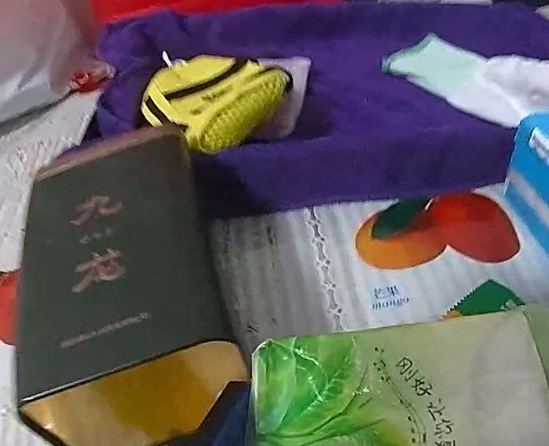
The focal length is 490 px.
> between point (212, 150) and point (542, 129) which is further from camera
point (212, 150)
> Point (365, 121) nearer to the lens than point (464, 413)?
no
> Need depth of point (202, 129) from the camera. Measure in millimeters.
235 mm
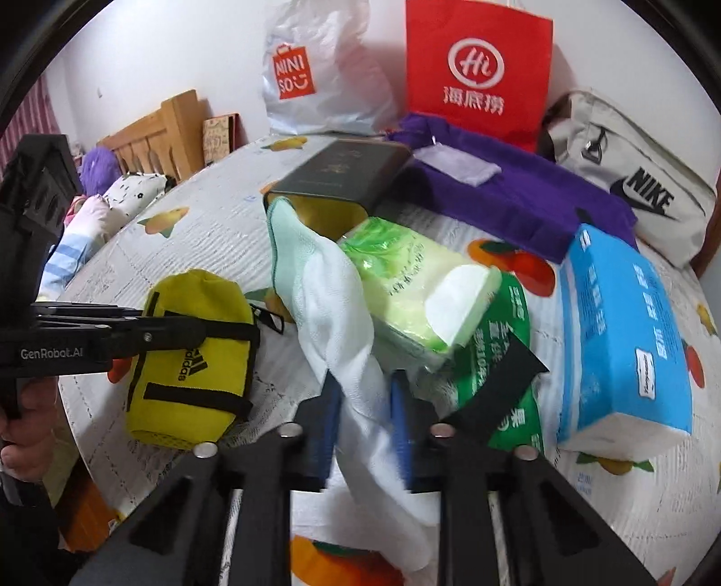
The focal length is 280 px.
> between point (171, 246) and point (289, 105) which is further from camera
point (289, 105)
> Point (601, 315) nearer to the lens than point (545, 374)?
yes
> Need depth of point (295, 267) from the camera. Measure in millimeters.
133 mm
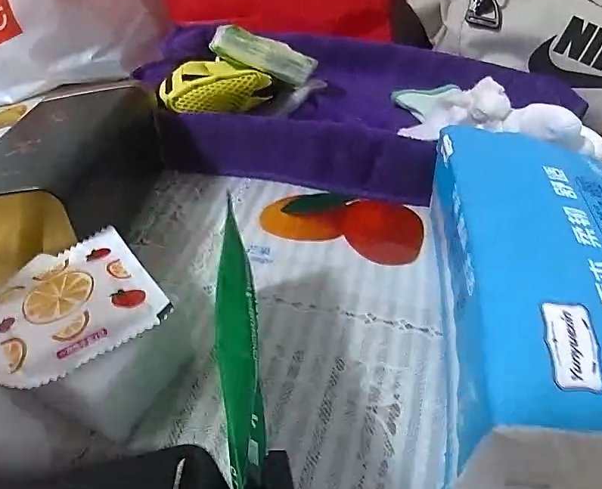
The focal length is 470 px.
> between point (249, 184) and point (7, 333) which is further from camera
point (249, 184)
> Point (542, 307) nearer to the lens than point (443, 11)?
yes
> Need depth of point (541, 79) from the camera. Measure in millimeters.
351 mm
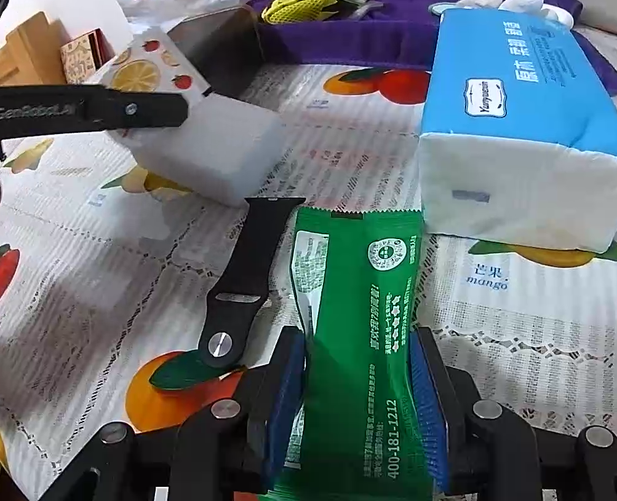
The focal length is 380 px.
> between point (77, 150) and point (496, 42) which is further from camera
point (77, 150)
> Point (525, 370) nearer to the lens than point (497, 221)?
yes
> Need depth of point (213, 81) from the camera. Measure in millimeters.
243 mm
